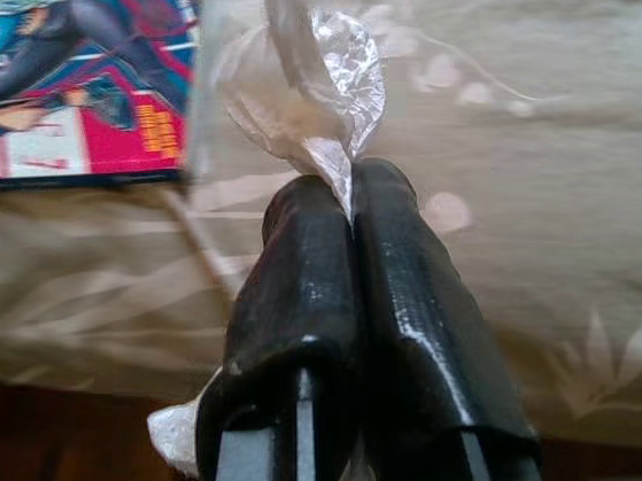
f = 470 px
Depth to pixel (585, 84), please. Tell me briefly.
Approximately 0.220 metres.

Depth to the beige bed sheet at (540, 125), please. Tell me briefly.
Approximately 0.219 metres.

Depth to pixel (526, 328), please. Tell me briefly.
Approximately 0.214 metres.

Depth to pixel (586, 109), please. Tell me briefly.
Approximately 0.217 metres.

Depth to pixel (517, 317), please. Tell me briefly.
Approximately 0.213 metres.

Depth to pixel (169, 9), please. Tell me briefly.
Approximately 0.254 metres.

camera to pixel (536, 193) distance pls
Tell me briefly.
0.212 metres or so.

